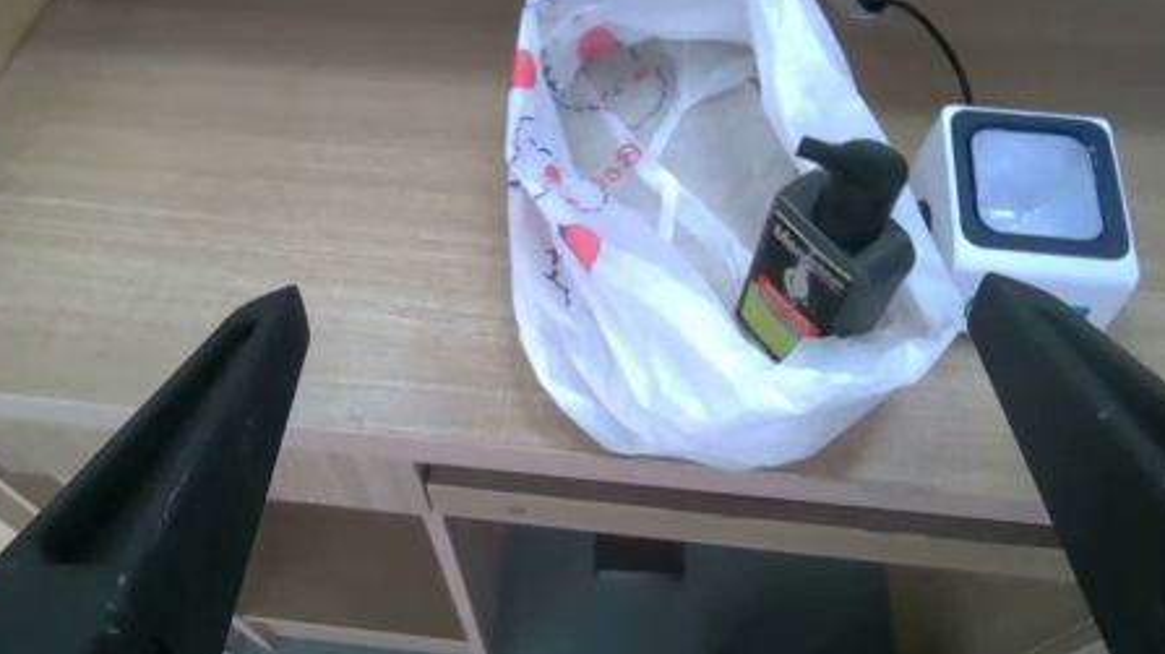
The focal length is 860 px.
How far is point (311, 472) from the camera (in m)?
0.507
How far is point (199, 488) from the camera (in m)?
0.093
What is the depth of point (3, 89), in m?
0.550
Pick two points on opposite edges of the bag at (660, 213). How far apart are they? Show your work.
True size ≈ 21.1 cm
Endpoints: (515, 286), (867, 110)
Size in pixels = √((867 - 515)² + (286 - 110)²) = 394 px
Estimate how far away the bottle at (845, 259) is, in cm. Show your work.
True size ≈ 6.6 cm
Endpoints: (764, 223), (900, 283)
Size in pixels = √((900 - 764)² + (283 - 223)²) = 149 px
Distance = focal length × true size / size in pixels = 860 × 6.6 / 149 = 38.1 cm
